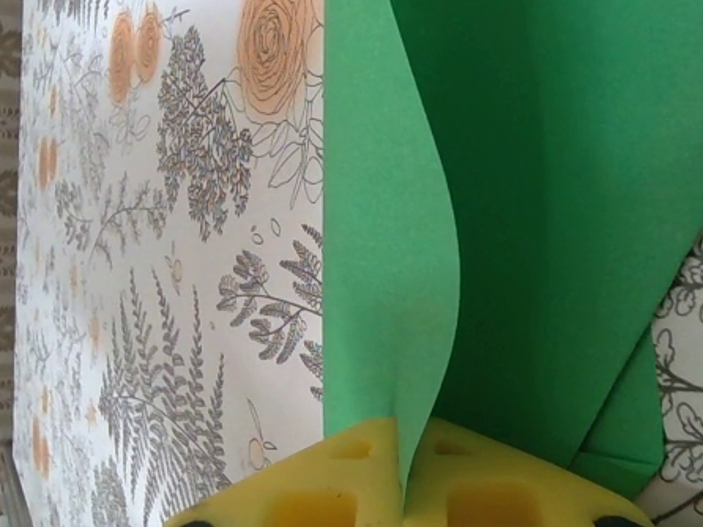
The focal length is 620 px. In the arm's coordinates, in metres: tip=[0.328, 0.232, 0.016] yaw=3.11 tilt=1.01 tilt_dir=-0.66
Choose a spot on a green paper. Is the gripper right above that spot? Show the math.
Green paper: at (599, 8)
Where the gripper would land: (447, 438)
Gap right in the picture ≈ 0.033 m
Gap up in the picture ≈ 0.058 m
Picture right, in the arm's axes = (cos(yaw), sin(yaw)) = (cos(3.11), sin(3.11)) = (-1.000, 0.032)
Picture up, in the arm's axes = (-sin(yaw), cos(yaw)) = (-0.032, -1.000)
Move = gap right × picture right + gap up × picture up = 0.033 × (-1.000, 0.032) + 0.058 × (-0.032, -1.000) = (-0.035, -0.057) m
Target = tip + move = (0.328, 0.232) + (-0.035, -0.057) = (0.293, 0.175) m
Length of the move = √((-0.035)² + (-0.057)²) = 0.067 m
Lined up (within 0.02 m)? 0.067 ≥ 0.02, so no
